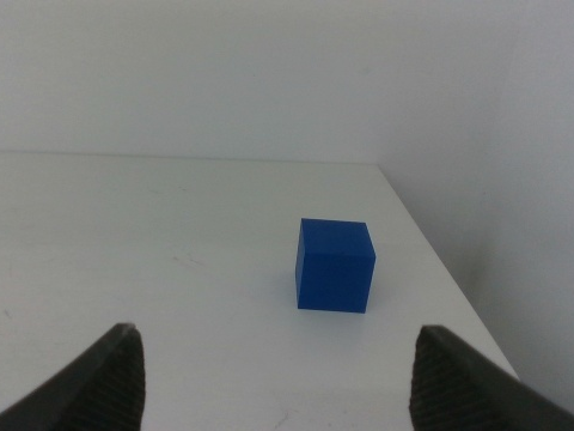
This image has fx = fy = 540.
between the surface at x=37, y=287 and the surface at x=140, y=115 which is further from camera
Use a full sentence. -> Comparing the surface at x=37, y=287 with the surface at x=140, y=115, the object at greater depth is the surface at x=140, y=115.
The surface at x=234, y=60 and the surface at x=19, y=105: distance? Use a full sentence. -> A string stretched from the surface at x=234, y=60 to the surface at x=19, y=105 would measure 24.6 cm.
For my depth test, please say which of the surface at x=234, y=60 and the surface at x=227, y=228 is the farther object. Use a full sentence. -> Of the surface at x=234, y=60 and the surface at x=227, y=228, the one farther from the camera is the surface at x=234, y=60.
